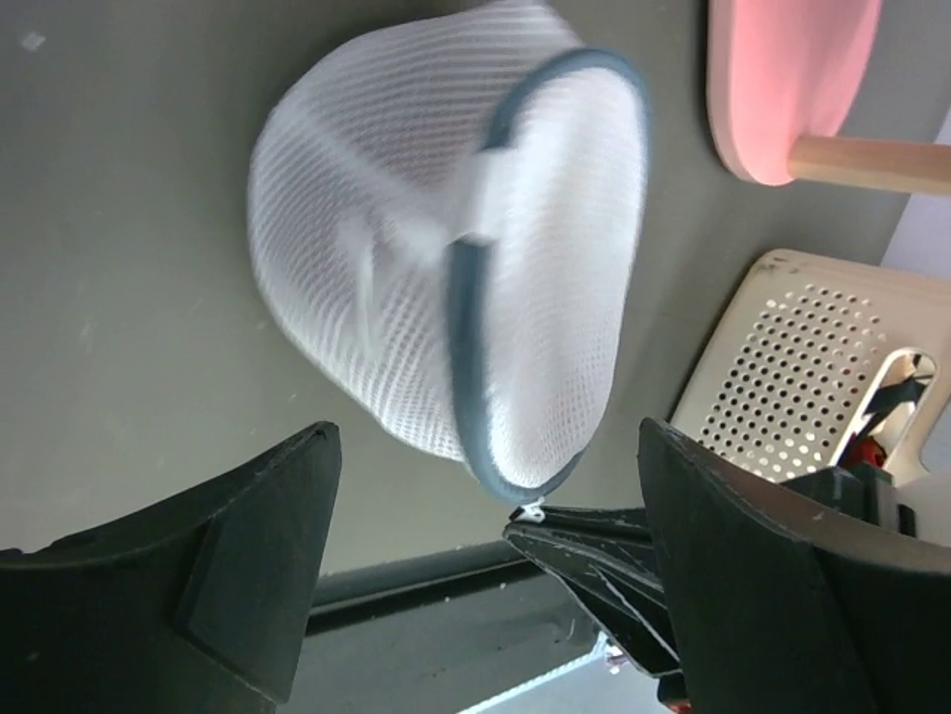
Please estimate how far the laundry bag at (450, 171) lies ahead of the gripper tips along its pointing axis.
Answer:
57mm
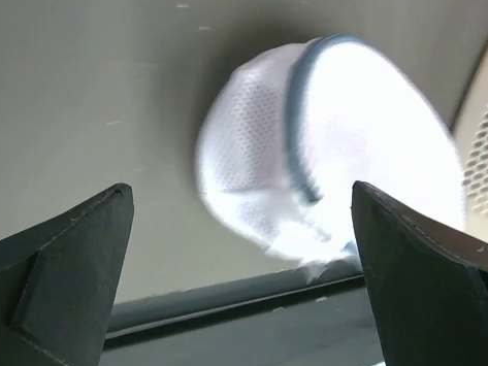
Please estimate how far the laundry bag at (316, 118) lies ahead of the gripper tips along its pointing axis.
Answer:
74mm
